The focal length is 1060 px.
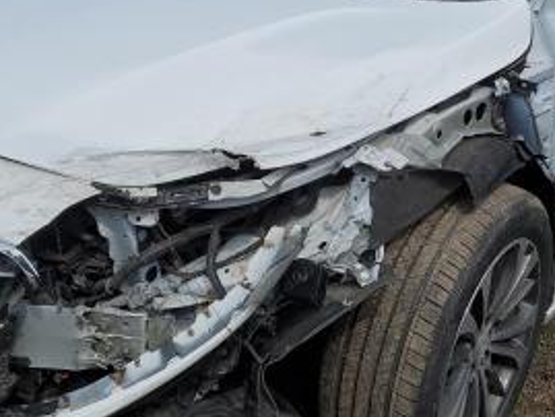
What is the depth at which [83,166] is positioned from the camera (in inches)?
82.7

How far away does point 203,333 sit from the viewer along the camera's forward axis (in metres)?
2.10

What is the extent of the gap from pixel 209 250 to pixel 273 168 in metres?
0.21

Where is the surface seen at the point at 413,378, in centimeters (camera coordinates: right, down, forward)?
(30, 37, 238)

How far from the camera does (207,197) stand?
2127 millimetres

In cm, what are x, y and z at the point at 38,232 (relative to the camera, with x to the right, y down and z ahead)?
(-46, 4, 206)

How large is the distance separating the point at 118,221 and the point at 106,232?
3cm

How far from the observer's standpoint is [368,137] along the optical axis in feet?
7.42

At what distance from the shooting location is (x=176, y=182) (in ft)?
6.96

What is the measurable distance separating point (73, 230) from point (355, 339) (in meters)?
0.68

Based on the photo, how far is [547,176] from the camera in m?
2.68

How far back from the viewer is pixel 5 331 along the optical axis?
2086mm

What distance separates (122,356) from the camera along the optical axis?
2.11m

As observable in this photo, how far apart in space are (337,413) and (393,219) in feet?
1.62

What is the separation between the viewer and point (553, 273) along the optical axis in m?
2.86

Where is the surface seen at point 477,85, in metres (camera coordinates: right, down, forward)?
(0.48, -0.30, 2.53)

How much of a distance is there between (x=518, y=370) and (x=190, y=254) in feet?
3.61
